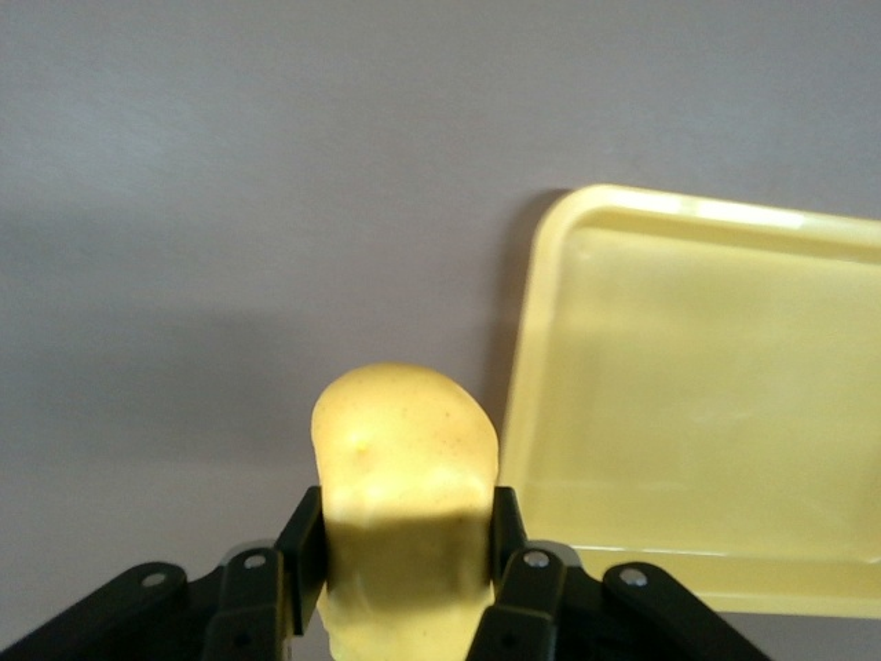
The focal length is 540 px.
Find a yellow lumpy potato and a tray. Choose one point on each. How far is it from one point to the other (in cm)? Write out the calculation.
Yellow lumpy potato: pixel (405, 441), depth ≈ 13.3 cm
Tray: pixel (693, 430), depth ≈ 35.1 cm
Offset across the image ≈ 17.8 cm
Depth offset = 35.1 − 13.3 = 21.8 cm
Total distance = √(offset across the image² + depth offset²) = √(17.8² + 21.8²) = 28.1 cm
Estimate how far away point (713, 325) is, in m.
0.34
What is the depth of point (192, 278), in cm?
31.1
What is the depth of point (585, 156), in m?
0.31
